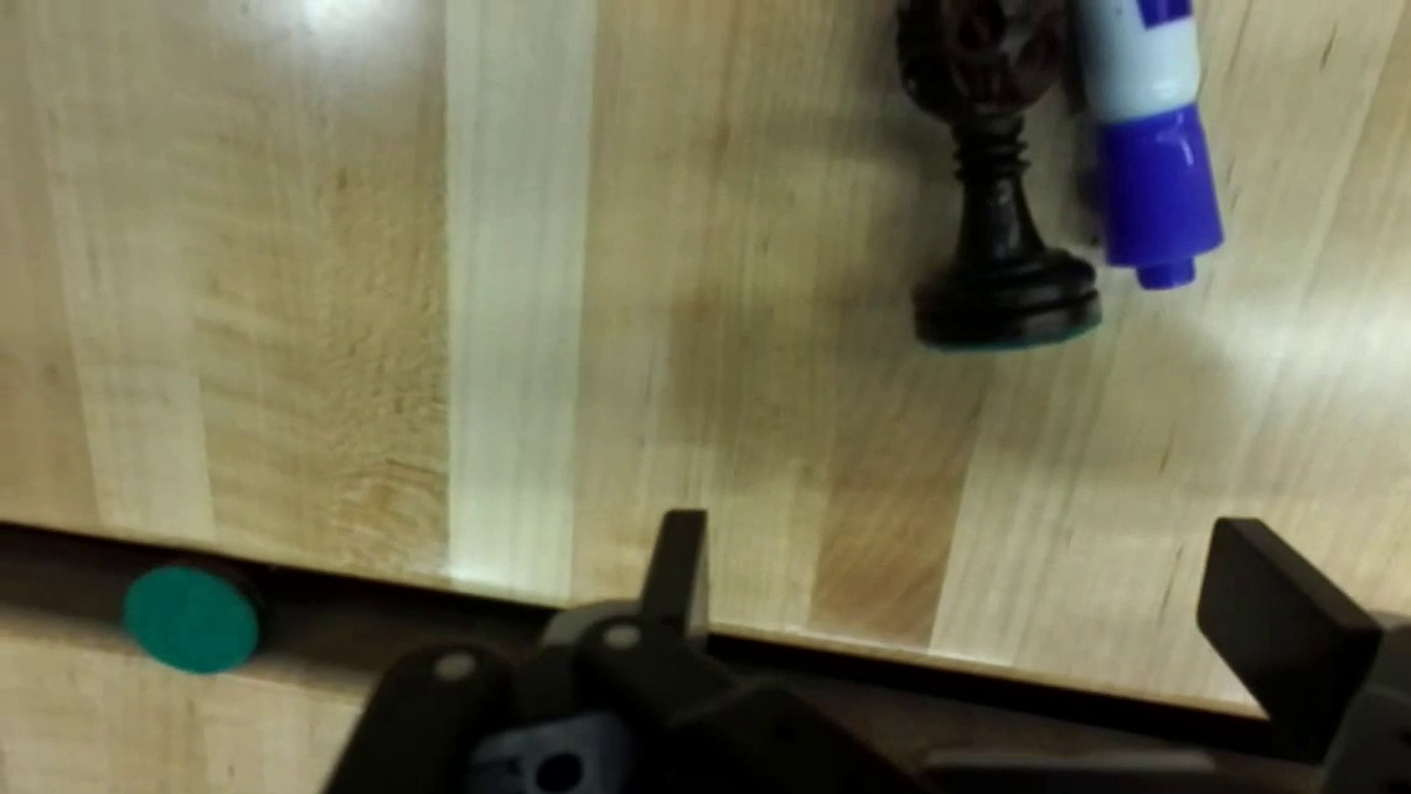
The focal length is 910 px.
The green disc width?
=> 0.030 m
Report the point-to-point distance between the blue-capped marker at (1161, 187) and the green disc at (194, 618).
=> 0.211 m
